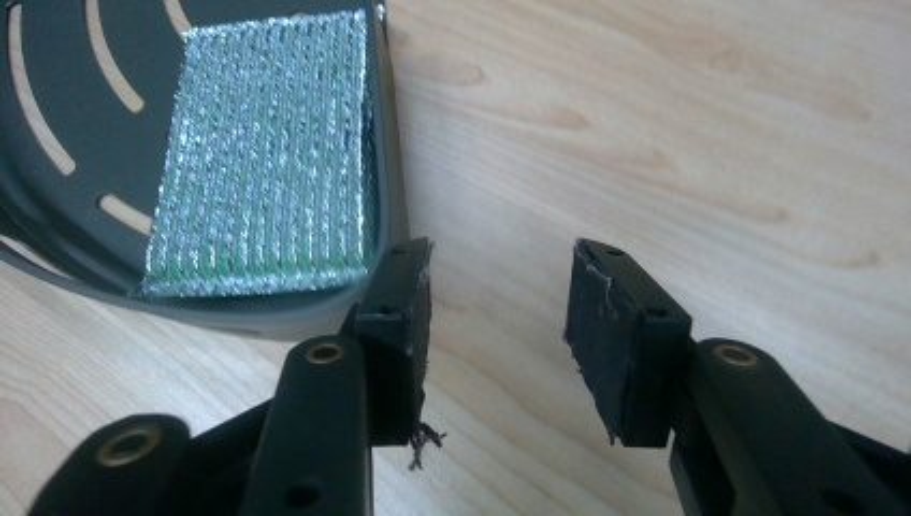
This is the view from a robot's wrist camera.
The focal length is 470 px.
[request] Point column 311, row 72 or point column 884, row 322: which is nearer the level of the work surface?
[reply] point column 884, row 322
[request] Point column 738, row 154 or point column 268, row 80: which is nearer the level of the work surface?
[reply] point column 738, row 154
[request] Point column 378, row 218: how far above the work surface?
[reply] 0.9 in
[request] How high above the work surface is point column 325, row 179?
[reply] 1.0 in
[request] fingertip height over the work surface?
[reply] 2.5 in
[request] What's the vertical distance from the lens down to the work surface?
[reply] 6.8 in
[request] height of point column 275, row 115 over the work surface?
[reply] 1.0 in
